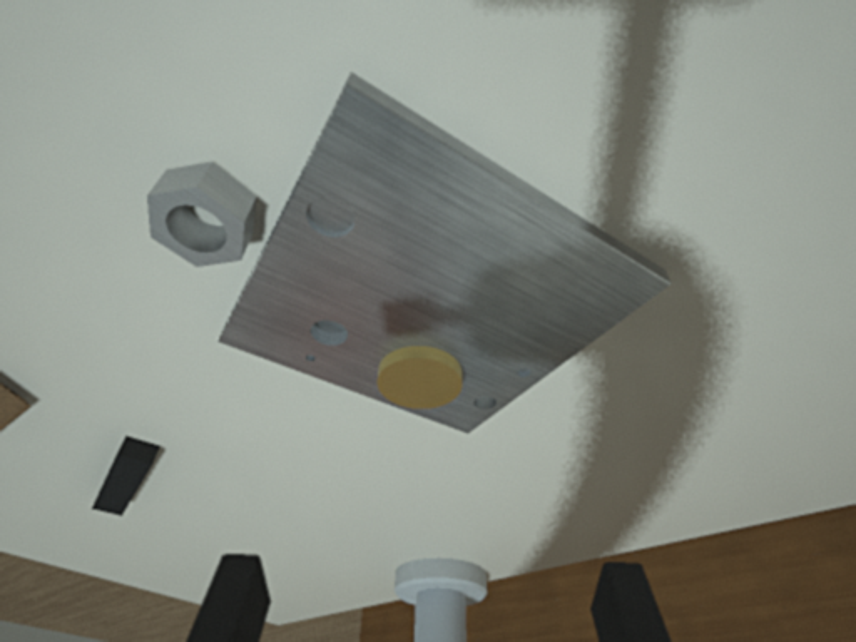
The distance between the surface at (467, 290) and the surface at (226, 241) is 94 millimetres.
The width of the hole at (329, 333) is 17 millimetres.
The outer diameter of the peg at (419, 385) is 41 millimetres.
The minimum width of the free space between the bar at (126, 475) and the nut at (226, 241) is 187 millimetres.
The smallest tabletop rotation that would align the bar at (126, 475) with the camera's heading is 33°.
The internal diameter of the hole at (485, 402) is 12 millimetres.
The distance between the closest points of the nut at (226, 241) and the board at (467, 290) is 6 millimetres.
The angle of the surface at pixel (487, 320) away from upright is 90°.
